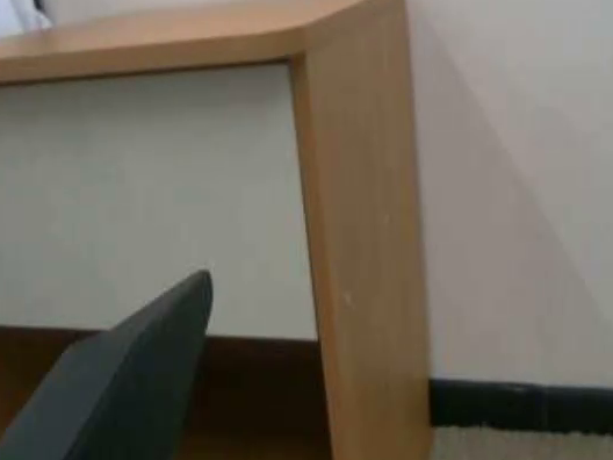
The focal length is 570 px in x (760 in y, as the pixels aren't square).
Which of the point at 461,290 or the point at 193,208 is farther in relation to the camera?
the point at 461,290

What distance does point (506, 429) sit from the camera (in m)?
0.72

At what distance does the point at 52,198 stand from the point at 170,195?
9.8 cm

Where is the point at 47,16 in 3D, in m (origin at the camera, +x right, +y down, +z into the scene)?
(-0.339, -0.213, 0.805)

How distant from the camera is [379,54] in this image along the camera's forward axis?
1.698ft

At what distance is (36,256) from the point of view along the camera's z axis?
0.47m

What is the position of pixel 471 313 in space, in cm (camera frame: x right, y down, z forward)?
(21.4, 8.0, 70.9)

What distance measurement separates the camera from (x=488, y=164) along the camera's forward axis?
0.65 meters

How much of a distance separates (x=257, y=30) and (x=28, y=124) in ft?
0.62

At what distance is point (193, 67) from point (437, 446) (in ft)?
1.72

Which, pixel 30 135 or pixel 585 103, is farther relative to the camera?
pixel 585 103

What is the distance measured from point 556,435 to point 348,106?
48.1cm

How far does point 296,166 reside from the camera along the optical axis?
0.38 meters

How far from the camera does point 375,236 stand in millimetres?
503

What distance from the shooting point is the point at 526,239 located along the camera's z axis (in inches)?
25.93

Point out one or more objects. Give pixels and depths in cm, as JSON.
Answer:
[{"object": "nightstand", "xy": [186, 178], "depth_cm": 40.5}]

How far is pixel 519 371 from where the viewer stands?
0.71m
